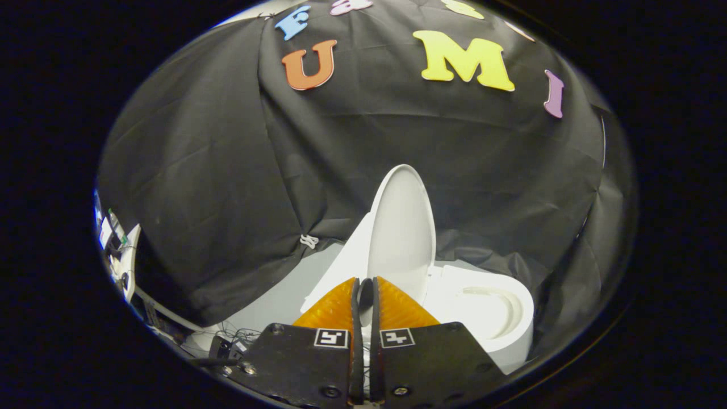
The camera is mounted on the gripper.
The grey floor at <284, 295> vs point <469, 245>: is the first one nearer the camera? yes
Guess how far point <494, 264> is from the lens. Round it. 95 centimetres
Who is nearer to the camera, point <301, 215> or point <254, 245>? point <254, 245>
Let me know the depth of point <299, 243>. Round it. 120 centimetres
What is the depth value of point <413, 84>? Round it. 58 centimetres
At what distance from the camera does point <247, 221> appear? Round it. 90 centimetres
